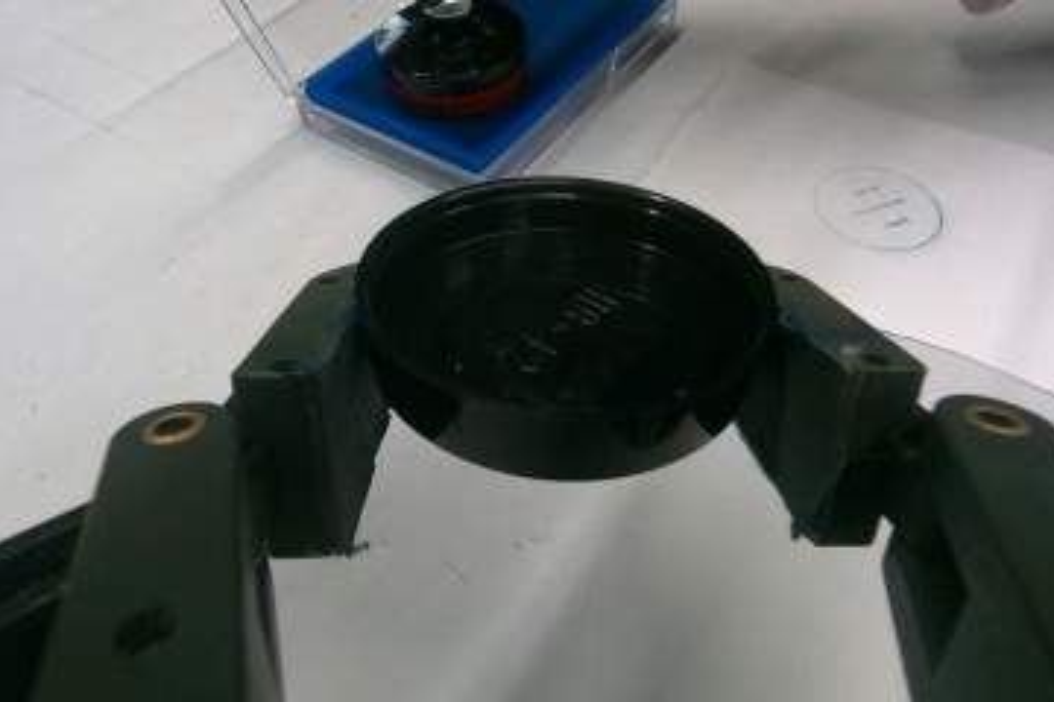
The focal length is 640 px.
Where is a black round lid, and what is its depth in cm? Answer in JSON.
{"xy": [563, 314], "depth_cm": 10.9}
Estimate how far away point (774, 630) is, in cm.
13.5
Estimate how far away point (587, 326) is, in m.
0.106
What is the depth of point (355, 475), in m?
0.088
